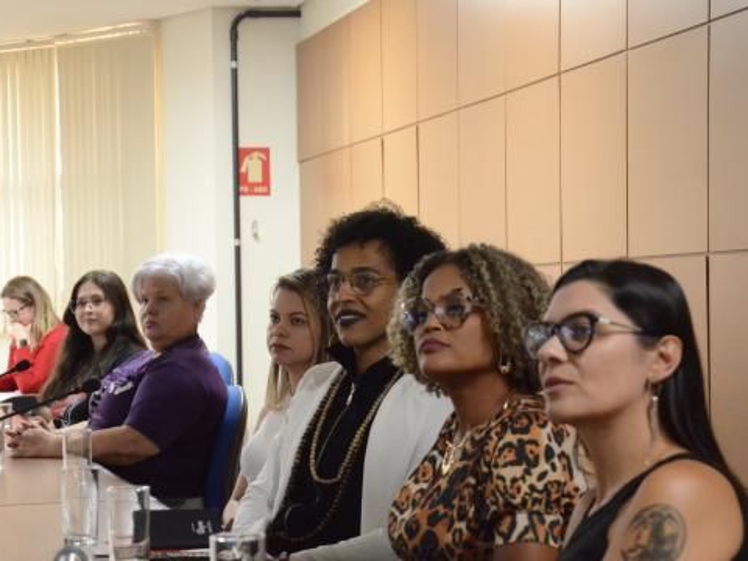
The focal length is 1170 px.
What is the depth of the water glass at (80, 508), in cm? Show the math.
Opposite edges: (87, 464), (87, 551)
True size ≈ 17.6 cm
Apparent size = 551 − 464 = 87 px
Distance = focal length × true size / apparent size = 1170 × 17.6 / 87 = 236.7 cm
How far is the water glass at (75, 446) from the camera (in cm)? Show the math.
Opposite edges: (79, 429), (79, 469)
True size ≈ 10.0 cm
Apparent size = 469 − 429 = 40 px
Distance = focal length × true size / apparent size = 1170 × 10.0 / 40 = 292.5 cm
